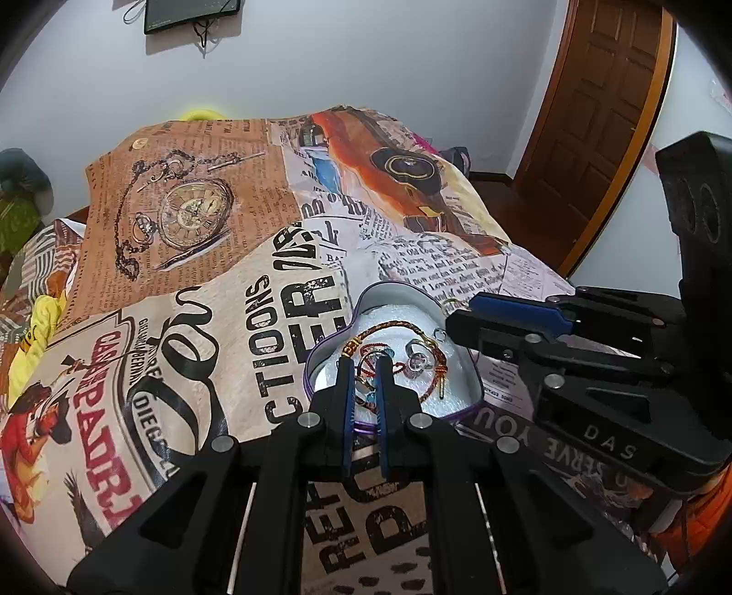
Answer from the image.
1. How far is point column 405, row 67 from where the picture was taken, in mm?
The z-distance from the camera to point column 405, row 67 is 1062 mm.
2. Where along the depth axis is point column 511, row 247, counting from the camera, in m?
From where the picture was taken, point column 511, row 247 is about 0.307 m away.
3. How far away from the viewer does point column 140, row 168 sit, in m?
The depth of point column 140, row 168 is 0.324 m.
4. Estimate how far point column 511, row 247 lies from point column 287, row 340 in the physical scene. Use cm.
Point column 287, row 340 and point column 511, row 247 are 27.5 cm apart.
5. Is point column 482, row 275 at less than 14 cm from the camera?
No.
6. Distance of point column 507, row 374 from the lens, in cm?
Point column 507, row 374 is at a depth of 18.8 cm.
